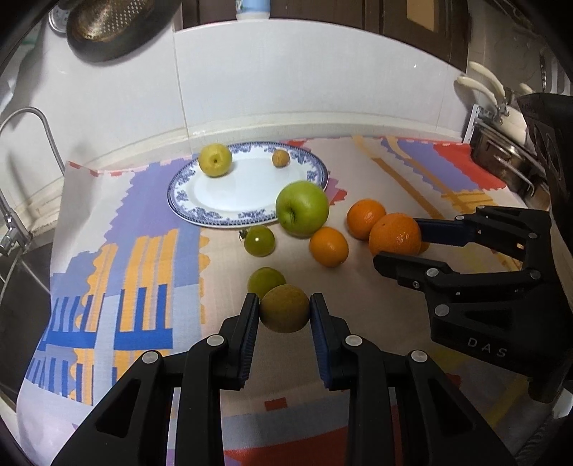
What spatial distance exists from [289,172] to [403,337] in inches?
9.97

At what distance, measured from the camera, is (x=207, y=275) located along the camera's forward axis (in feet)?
0.617

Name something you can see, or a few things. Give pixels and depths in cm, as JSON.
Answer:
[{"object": "blue-patterned white plate", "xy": [229, 204], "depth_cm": 25.5}, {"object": "yellow fruit", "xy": [215, 160], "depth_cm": 27.9}, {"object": "white tiled wall", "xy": [287, 72], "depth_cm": 29.4}, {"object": "colourful mat", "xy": [143, 258], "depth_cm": 20.1}, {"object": "small brownish-green fruit", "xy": [284, 313], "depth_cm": 10.4}, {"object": "big green apple", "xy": [302, 208], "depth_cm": 18.1}]

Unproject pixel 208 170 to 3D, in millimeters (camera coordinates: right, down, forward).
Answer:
(-105, -102, 283)

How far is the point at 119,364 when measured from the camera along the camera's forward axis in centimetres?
12.2

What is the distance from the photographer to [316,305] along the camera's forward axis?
10.3 centimetres

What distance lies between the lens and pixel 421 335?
14.2 centimetres

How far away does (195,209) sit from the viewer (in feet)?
0.784

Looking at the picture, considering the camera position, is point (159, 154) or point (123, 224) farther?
point (159, 154)

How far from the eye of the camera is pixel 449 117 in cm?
39.7

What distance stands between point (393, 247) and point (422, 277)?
4.1cm

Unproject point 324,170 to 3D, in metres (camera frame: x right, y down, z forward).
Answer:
(0.055, -0.100, 0.286)

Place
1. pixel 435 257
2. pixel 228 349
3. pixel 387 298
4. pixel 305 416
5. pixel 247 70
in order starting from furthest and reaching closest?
pixel 247 70
pixel 435 257
pixel 387 298
pixel 305 416
pixel 228 349

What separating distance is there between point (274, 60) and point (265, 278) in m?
0.351

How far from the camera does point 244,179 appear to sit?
29.7 cm

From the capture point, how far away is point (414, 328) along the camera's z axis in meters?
0.148

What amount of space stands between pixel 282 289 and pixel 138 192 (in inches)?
12.41

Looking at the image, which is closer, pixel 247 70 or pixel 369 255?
pixel 369 255
